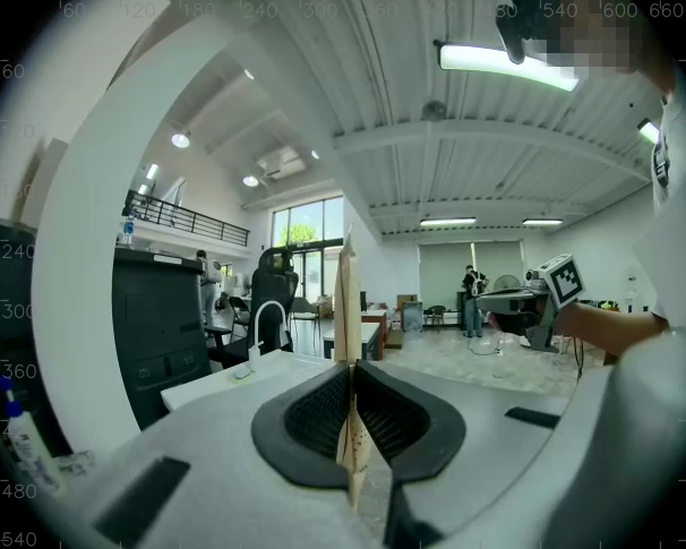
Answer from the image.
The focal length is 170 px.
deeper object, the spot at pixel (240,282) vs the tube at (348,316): The spot at pixel (240,282)
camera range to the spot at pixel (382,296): 5.01 meters
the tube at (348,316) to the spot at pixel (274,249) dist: 1.10 meters
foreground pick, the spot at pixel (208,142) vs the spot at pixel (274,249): The spot at pixel (274,249)
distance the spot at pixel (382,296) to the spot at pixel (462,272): 2.57 meters
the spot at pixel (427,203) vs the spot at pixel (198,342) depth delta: 2.37 meters
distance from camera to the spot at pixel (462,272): 4.54 meters
